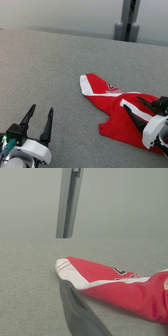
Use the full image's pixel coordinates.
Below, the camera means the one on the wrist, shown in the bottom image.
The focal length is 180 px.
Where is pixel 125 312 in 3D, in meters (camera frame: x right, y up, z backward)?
(0.052, -0.079, -0.252)

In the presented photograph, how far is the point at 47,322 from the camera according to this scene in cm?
20.9

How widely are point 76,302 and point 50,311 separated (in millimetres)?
151

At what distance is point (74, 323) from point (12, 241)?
356mm

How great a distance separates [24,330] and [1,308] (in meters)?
0.046

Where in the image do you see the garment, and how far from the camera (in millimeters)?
[156,294], 251 millimeters

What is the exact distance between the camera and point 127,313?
25.1 centimetres

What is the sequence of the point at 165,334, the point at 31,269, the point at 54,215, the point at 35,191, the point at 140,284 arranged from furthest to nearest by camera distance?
the point at 54,215 → the point at 35,191 → the point at 31,269 → the point at 140,284 → the point at 165,334

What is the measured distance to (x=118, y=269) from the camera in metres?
0.312

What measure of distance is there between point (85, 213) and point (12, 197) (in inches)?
11.57

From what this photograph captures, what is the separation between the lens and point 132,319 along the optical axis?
244mm

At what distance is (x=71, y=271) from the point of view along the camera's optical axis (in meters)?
0.281

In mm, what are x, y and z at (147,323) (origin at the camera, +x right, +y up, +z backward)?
(76, -88, -243)

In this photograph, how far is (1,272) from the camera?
276 millimetres

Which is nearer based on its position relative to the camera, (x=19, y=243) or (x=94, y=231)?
(x=19, y=243)

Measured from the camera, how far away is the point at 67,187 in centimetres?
67.8

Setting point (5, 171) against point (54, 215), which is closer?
point (5, 171)

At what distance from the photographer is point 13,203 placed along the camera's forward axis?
2.098 ft
